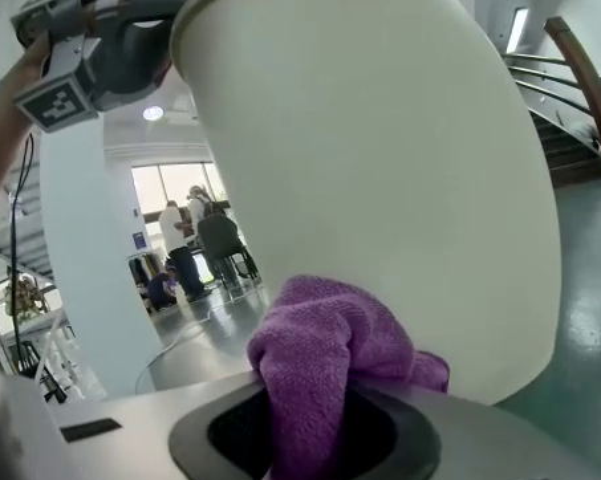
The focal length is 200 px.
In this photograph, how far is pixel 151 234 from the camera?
17.778 feet

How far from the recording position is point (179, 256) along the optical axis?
2.448 meters

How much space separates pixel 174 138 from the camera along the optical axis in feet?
18.840

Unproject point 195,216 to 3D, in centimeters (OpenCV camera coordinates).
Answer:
(-135.7, -32.6, 248.9)

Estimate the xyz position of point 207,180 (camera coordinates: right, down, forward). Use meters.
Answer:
(-3.454, -2.260, 7.202)

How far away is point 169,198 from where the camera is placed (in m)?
6.073

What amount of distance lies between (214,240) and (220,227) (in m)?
0.158

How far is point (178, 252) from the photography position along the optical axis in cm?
244.6

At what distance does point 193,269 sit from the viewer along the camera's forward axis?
8.268ft

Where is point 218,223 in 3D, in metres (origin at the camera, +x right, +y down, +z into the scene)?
(-0.868, -0.188, 2.072)

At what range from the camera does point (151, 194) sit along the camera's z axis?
571.7 cm

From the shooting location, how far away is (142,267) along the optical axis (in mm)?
4366

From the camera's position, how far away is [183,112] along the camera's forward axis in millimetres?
5179

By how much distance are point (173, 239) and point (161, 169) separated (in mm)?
5312
